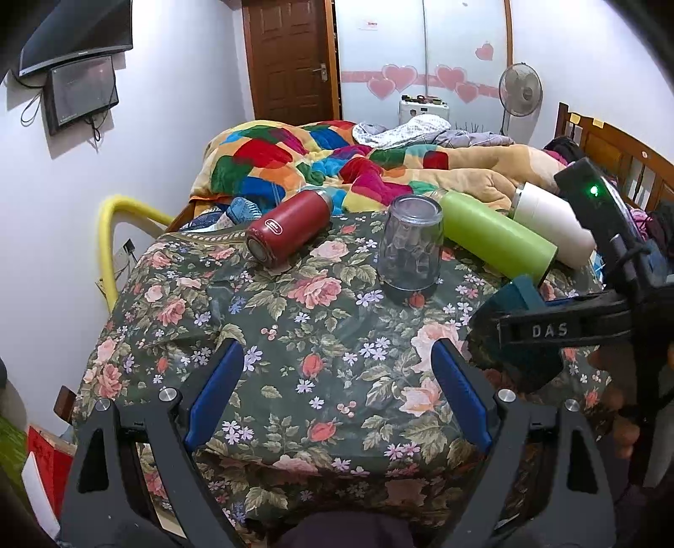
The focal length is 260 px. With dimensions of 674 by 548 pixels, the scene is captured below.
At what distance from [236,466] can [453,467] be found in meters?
0.186

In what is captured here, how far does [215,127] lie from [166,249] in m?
1.846

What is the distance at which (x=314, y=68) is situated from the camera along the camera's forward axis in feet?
6.453

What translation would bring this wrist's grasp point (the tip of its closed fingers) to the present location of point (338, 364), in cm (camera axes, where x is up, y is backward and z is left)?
(-4.7, -8.6, -0.1)

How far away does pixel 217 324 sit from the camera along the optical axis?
0.985 feet

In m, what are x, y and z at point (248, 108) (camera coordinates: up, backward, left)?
(1.740, -2.251, 0.945)

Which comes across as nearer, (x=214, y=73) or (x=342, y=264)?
(x=342, y=264)

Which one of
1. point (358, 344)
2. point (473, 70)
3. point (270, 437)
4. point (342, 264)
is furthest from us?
point (473, 70)

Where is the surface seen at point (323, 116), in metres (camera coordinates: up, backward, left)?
(1.585, -2.310, 0.143)

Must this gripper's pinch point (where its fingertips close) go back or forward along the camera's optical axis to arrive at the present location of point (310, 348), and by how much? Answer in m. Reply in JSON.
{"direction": "forward", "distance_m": 0.100}

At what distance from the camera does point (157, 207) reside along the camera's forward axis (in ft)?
3.901

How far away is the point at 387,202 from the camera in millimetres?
560

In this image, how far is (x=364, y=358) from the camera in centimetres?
21.9

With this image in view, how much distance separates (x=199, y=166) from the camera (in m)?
1.602

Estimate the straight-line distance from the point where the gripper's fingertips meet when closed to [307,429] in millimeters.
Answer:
102

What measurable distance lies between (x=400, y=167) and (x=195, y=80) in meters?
1.762

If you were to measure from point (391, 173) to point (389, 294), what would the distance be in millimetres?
527

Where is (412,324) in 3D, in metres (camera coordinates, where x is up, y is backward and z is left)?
(-0.051, -0.238, -0.072)

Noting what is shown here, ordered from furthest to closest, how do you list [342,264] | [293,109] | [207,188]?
1. [293,109]
2. [207,188]
3. [342,264]

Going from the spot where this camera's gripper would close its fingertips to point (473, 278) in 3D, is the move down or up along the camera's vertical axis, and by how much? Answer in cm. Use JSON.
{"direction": "up", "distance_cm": 2.6}

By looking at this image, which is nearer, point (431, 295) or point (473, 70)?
point (431, 295)

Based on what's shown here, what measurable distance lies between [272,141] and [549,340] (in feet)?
2.720

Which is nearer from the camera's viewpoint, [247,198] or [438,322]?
[438,322]

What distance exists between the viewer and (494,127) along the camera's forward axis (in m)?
1.684

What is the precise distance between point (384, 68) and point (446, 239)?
6.471 feet

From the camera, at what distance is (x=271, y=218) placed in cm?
29.2

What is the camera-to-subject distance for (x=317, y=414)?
0.184 meters
